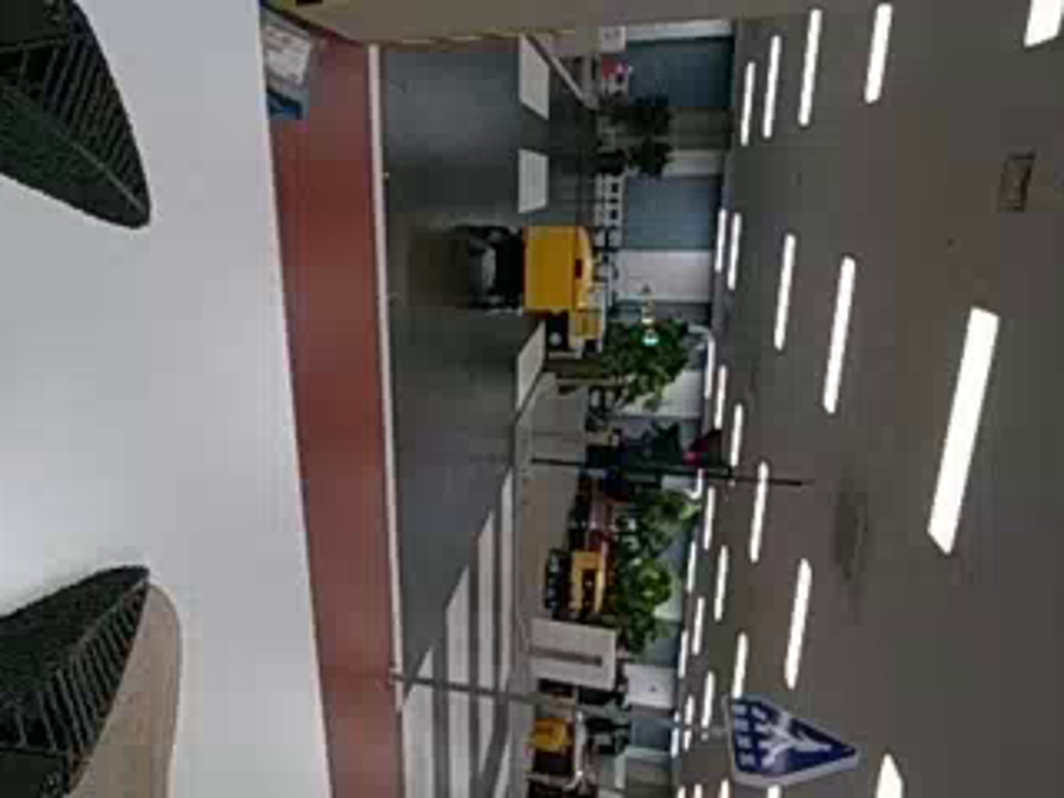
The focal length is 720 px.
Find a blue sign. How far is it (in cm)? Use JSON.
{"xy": [789, 753], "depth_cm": 285.6}
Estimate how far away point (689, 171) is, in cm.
1358.3
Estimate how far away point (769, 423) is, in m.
8.537
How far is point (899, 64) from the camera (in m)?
4.915
